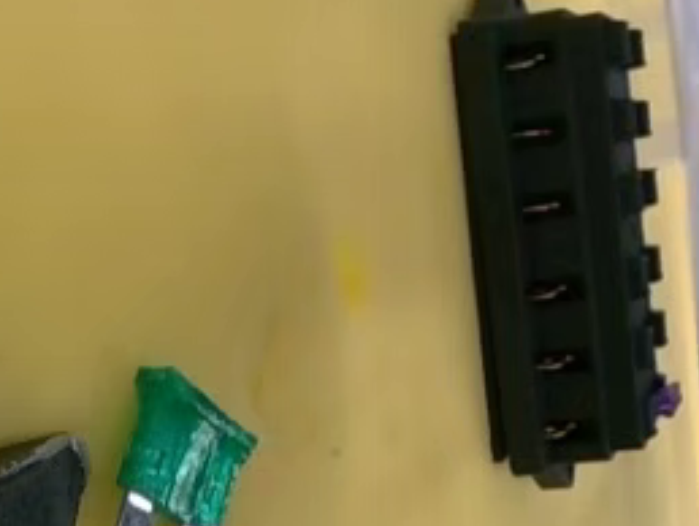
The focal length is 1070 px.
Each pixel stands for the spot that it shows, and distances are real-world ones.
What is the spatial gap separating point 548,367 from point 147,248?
0.125 m

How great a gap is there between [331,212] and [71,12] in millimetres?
60

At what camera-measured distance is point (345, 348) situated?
16.0 cm

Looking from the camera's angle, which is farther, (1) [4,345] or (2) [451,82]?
(2) [451,82]

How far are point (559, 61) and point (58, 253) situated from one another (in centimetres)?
14.2

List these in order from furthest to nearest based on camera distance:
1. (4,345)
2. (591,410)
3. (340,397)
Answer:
(591,410), (340,397), (4,345)

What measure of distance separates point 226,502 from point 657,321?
0.482 feet

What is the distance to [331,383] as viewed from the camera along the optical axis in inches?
6.04

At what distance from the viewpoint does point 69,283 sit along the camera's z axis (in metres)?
0.103

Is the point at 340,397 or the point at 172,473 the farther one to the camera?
the point at 340,397

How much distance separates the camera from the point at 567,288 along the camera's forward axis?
0.220 m

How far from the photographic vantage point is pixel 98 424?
0.104 m

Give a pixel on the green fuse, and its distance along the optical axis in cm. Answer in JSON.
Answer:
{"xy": [177, 470], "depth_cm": 11.0}

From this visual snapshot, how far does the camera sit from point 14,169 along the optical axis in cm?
9.8

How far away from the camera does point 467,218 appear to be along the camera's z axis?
0.225 meters

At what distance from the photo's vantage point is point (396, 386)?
17.9 centimetres

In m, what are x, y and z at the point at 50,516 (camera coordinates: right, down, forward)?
(-0.025, 0.021, 0.086)

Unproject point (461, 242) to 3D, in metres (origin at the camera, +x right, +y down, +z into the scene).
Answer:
(0.023, -0.004, 0.221)
